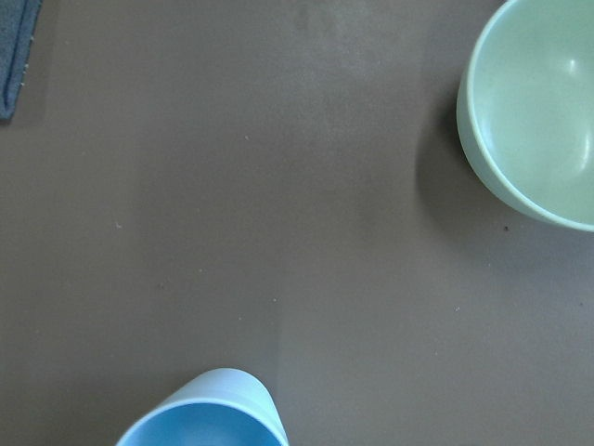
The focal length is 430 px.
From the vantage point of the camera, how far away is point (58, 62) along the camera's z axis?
0.852ft

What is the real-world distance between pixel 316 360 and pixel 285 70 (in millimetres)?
177

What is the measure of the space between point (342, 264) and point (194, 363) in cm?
10.5

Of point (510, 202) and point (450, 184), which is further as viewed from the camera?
point (450, 184)

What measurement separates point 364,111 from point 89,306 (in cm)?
20.2

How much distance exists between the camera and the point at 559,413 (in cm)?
25.9

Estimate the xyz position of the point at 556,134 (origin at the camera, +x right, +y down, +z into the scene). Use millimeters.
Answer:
(160, -54, 265)

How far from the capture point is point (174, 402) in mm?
168

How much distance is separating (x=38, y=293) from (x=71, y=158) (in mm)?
81

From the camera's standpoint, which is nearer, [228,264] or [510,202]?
[510,202]

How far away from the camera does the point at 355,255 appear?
0.854 ft

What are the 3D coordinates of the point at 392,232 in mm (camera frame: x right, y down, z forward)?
(57, 7, 262)

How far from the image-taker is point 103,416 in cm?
24.5

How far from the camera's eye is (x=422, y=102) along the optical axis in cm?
27.0

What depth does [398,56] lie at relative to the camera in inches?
10.69

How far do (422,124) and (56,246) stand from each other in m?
0.23

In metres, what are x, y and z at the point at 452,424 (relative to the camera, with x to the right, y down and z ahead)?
(0.092, 0.121, 0.255)

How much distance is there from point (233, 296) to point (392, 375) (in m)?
0.11

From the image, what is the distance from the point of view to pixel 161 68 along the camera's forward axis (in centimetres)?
26.3

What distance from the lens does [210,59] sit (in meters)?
0.27
